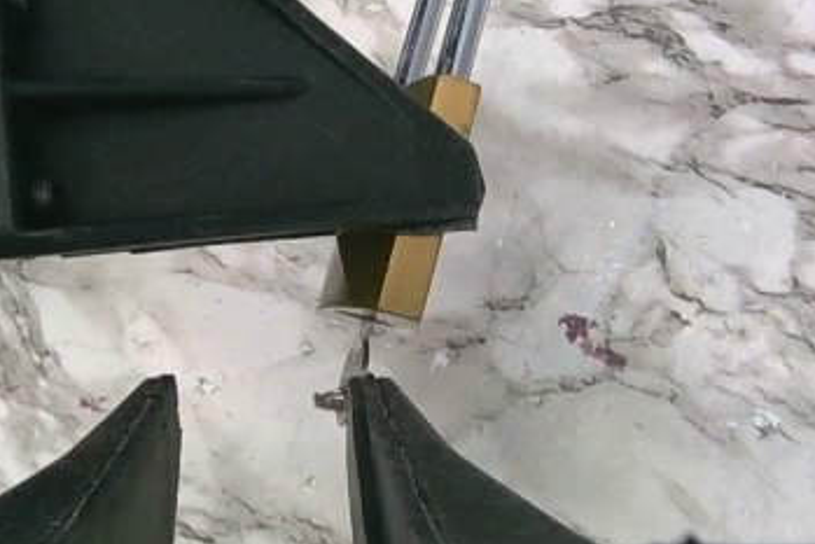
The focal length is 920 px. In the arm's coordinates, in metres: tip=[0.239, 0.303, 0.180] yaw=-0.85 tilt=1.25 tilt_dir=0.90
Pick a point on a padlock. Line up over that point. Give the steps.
Padlock: at (381, 272)
Going straight down, the gripper lands at: (537, 493)
Gap right in the picture ≈ 0.014 m, after correcting for the viewing angle (in raw pixels, the point is left of the landing spot)
Gap up in the picture ≈ 0.024 m
Picture right, in the arm's axes = (cos(yaw), sin(yaw)) = (cos(-0.85), sin(-0.85)) = (0.660, -0.751)
Picture up, in the arm's axes = (-sin(yaw), cos(yaw)) = (0.751, 0.660)
Move = gap right × picture right + gap up × picture up = 0.014 × (0.660, -0.751) + 0.024 × (0.751, 0.660) = (0.027, 0.005) m
Target = tip + move = (0.239, 0.303) + (0.027, 0.005) = (0.266, 0.308) m
Distance to move = √(0.027² + 0.005²) = 0.027 m
Lined up already (within 0.02 m)? 0.027 ≥ 0.02, so no
